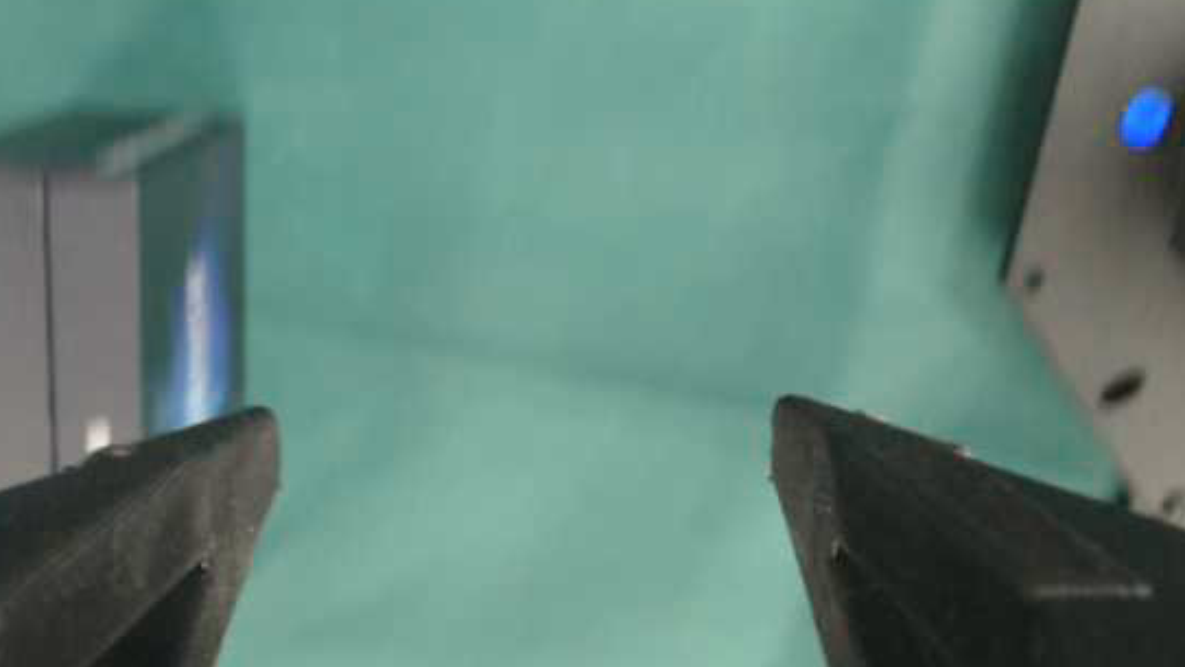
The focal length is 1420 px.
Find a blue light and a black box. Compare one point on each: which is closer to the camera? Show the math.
Blue light: at (1148, 114), depth ≈ 35.8 cm
Black box: at (79, 237), depth ≈ 32.3 cm
Depths: 32.3 < 35.8
Answer: black box
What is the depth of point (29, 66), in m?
0.403
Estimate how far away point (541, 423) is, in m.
0.424
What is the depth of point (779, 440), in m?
0.160
